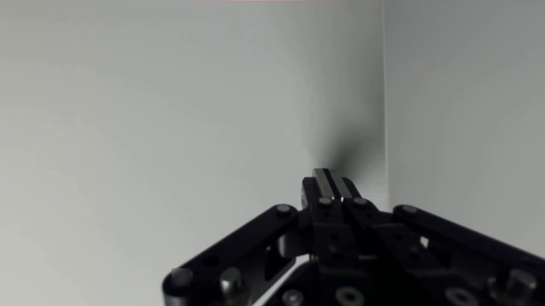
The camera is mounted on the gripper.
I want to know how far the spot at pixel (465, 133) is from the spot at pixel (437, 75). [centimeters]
My estimate is 7.0 centimeters.
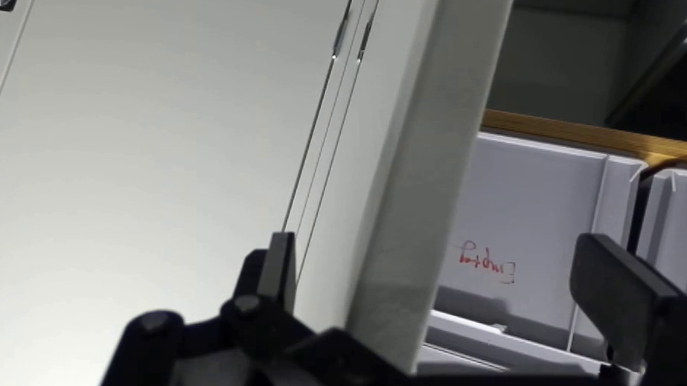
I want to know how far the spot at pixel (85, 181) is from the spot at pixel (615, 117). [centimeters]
My estimate is 109.9 centimeters.
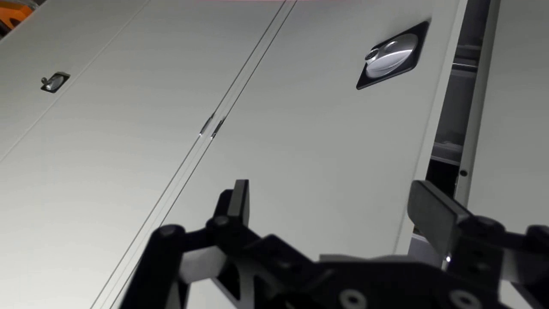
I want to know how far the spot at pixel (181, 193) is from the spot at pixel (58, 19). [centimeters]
My estimate is 120.6 centimeters.
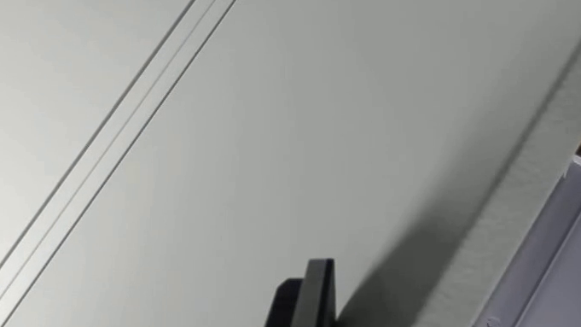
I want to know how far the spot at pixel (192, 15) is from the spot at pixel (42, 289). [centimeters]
My estimate is 36.4 centimeters.
